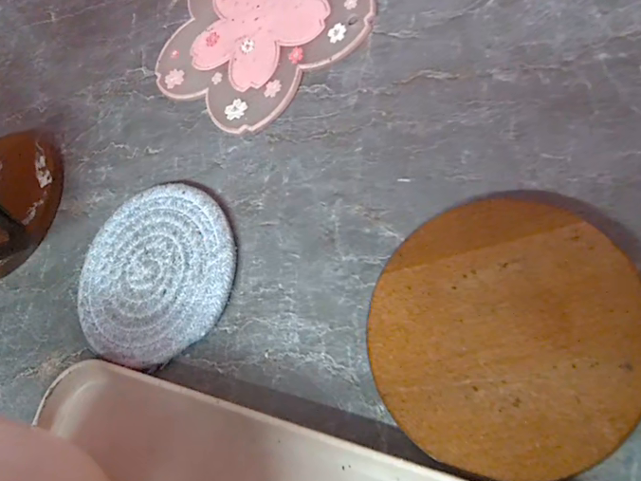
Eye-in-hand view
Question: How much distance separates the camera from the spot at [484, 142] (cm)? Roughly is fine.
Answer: It's about 32 cm away.

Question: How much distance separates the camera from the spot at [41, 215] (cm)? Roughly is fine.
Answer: It's about 42 cm away.

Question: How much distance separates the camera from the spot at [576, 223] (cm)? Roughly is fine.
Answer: It's about 28 cm away.

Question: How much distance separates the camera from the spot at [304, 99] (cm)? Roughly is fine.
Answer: It's about 37 cm away.

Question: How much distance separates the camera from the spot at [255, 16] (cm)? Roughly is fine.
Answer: It's about 41 cm away.

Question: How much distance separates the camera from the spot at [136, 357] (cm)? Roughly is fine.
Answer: It's about 35 cm away.

